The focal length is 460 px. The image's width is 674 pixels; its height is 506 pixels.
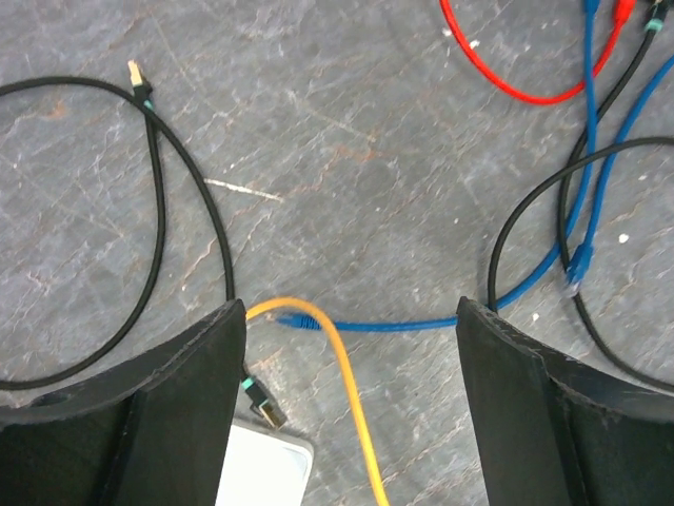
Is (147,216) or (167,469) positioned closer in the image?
(167,469)

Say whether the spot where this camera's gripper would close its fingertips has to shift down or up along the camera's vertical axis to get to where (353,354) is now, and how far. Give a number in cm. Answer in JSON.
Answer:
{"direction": "down", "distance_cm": 5.8}

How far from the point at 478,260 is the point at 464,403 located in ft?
0.359

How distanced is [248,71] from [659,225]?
36.1cm

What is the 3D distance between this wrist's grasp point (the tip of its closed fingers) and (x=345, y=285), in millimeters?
206

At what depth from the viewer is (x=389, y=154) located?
37.1cm

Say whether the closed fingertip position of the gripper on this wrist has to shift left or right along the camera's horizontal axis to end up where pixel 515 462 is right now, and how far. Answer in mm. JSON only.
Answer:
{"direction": "right", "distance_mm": 33}

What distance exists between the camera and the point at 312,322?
344 mm

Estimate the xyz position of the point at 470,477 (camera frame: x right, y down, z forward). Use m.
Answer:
(0.099, 0.166, 0.331)

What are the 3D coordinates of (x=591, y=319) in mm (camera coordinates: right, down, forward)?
(199, 52, 347)

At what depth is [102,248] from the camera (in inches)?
14.35

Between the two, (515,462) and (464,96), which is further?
(464,96)

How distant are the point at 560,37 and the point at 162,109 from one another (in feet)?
1.125

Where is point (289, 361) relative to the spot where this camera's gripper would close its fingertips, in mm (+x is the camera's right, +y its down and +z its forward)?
(-41, 63, 198)

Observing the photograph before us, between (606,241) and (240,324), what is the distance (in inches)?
12.93

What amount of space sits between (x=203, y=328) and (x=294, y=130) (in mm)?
284

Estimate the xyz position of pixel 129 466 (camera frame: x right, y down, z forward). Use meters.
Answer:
(-0.032, 0.033, 0.072)

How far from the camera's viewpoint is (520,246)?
0.357 metres

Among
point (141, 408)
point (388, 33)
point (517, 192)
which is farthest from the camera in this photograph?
point (388, 33)

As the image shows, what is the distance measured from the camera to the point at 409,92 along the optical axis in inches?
14.90

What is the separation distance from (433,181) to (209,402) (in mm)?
293

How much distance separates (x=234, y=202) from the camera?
36.7 cm

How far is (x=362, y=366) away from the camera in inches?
13.61

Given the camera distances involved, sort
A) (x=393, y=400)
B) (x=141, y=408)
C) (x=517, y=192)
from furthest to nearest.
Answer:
(x=517, y=192) > (x=393, y=400) > (x=141, y=408)

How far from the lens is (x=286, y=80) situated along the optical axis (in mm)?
382

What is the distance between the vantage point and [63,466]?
57mm
